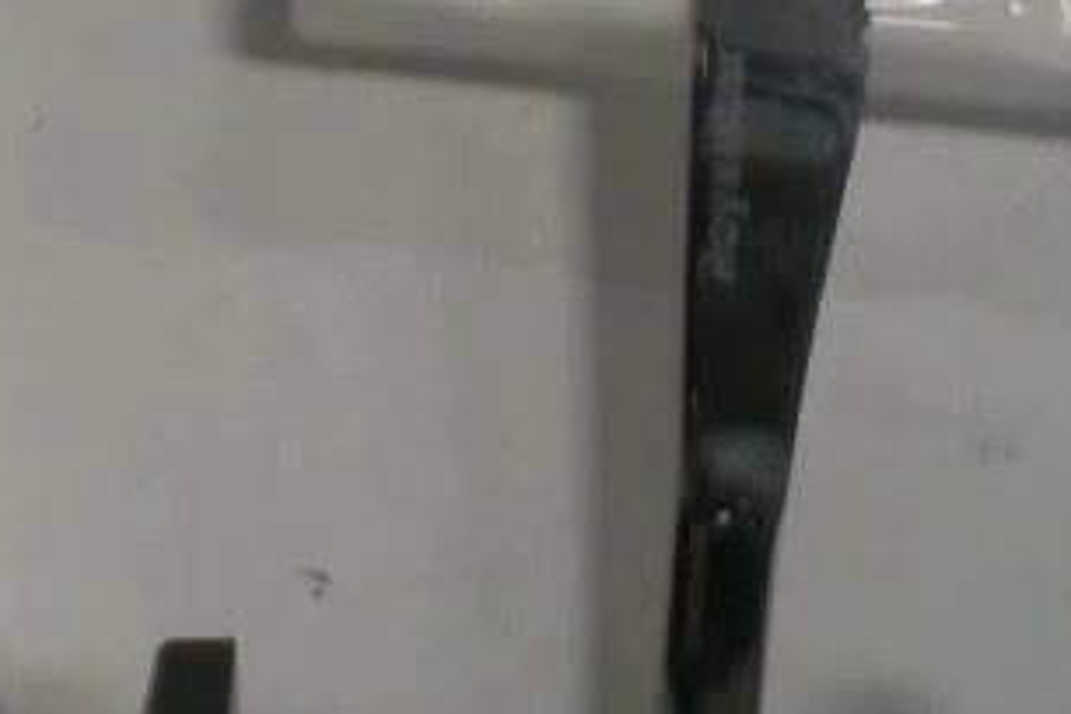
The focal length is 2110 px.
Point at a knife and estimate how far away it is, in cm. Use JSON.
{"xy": [757, 323], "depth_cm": 22.1}
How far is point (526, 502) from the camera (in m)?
0.225
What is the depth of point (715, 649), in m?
0.218
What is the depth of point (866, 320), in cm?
22.8
